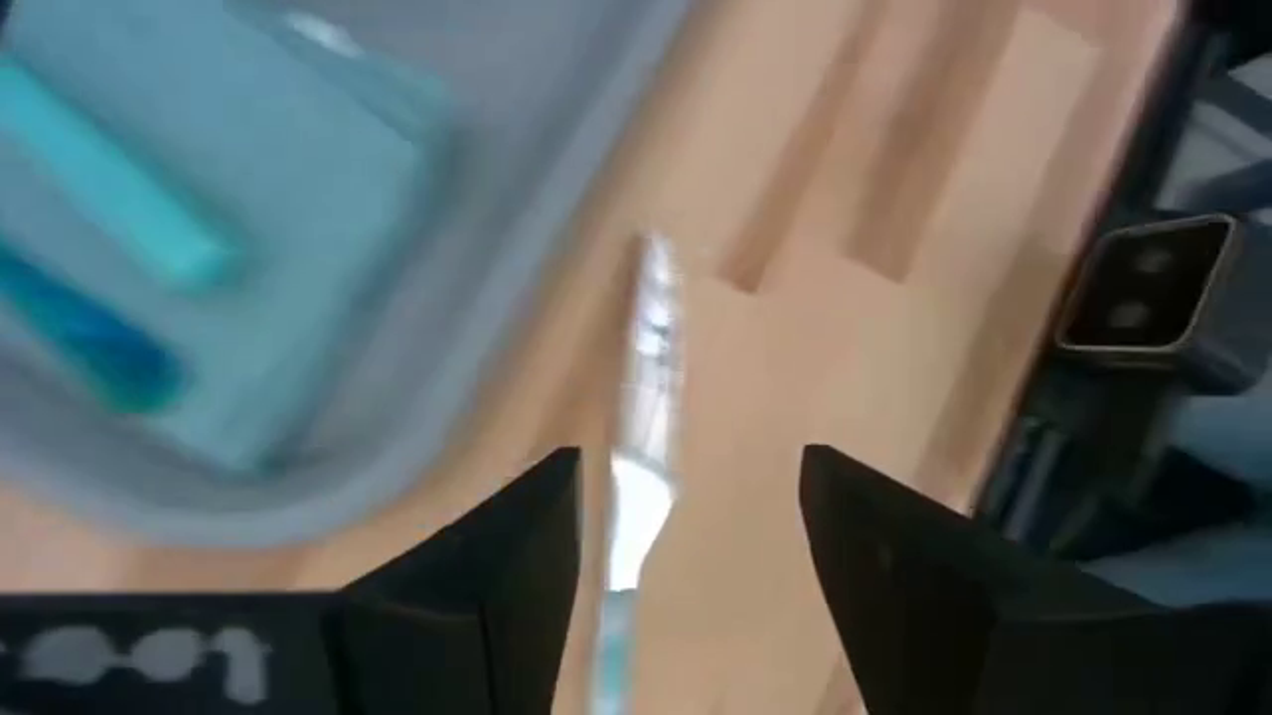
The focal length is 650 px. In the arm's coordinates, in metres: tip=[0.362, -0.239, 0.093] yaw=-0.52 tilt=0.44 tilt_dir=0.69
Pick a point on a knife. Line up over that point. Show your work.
Knife: at (646, 358)
Going straight down, the gripper lands at: (626, 442)
Offset right in the image ≈ 0.007 m
Offset up in the image ≈ 0.027 m
Image right, in the arm's axes = (cos(yaw), sin(yaw)) = (cos(-0.52), sin(-0.52)) = (0.868, -0.497)
Image up, in the arm's axes = (-sin(yaw), cos(yaw)) = (0.497, 0.868)
Move = offset right × image right + offset up × image up = 0.007 × (0.868, -0.497) + 0.027 × (0.497, 0.868) = (0.019, 0.020) m
Goal = tip + move = (0.362, -0.239) + (0.019, 0.020) = (0.381, -0.219) m
Length of the move = √(0.019² + 0.020²) = 0.028 m
Already lined up (within 0.02 m)? 0.028 ≥ 0.02, so no
